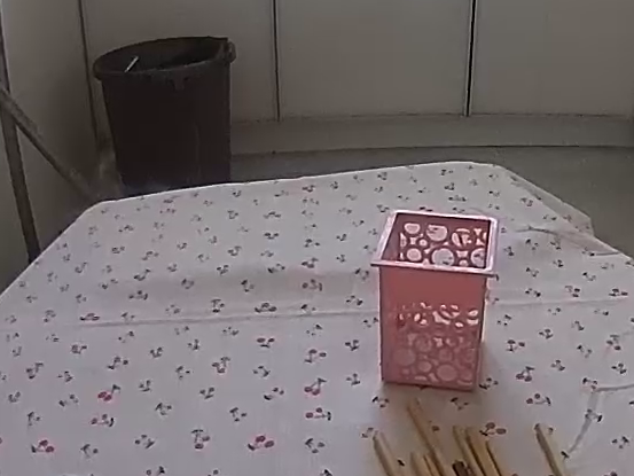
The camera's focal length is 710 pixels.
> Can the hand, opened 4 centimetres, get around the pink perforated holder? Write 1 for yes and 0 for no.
0
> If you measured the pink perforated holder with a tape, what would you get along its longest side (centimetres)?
12.3
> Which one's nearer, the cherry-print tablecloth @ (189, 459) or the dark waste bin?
cherry-print tablecloth
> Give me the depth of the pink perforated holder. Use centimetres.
45.9
